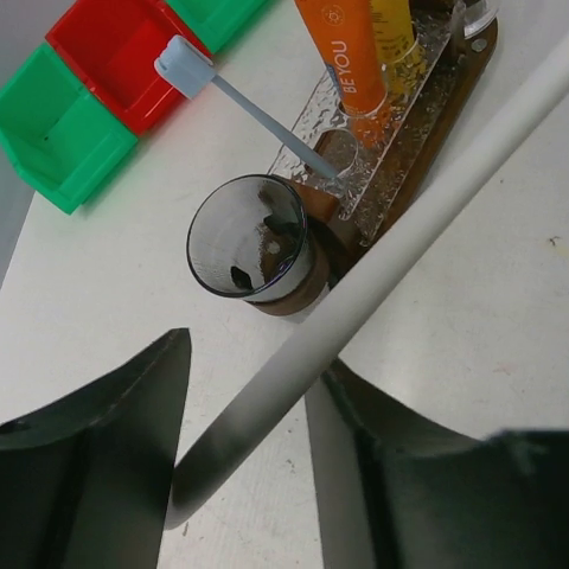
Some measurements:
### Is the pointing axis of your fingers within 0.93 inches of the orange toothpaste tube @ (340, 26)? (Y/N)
N

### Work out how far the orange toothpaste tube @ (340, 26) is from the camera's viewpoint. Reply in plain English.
The distance from the camera to the orange toothpaste tube @ (340, 26) is 10.6 inches.

